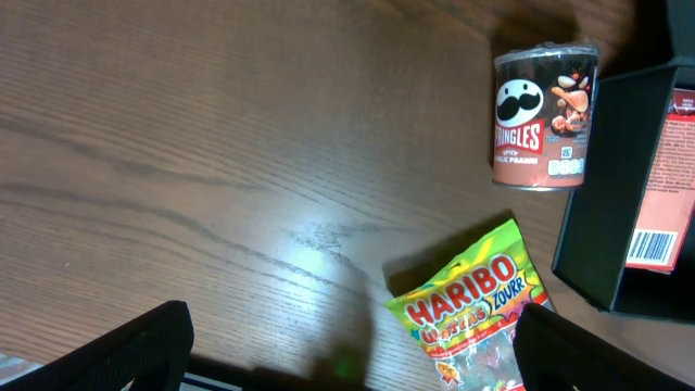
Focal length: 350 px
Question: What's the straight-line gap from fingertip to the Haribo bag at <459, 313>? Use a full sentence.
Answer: The separation between the fingertips and the Haribo bag at <459, 313> measures 0.262 metres.

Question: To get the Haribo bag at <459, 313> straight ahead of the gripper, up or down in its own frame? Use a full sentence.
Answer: For pointing at the Haribo bag at <459, 313>, the required vertical shift in the gripper's own frame is down.

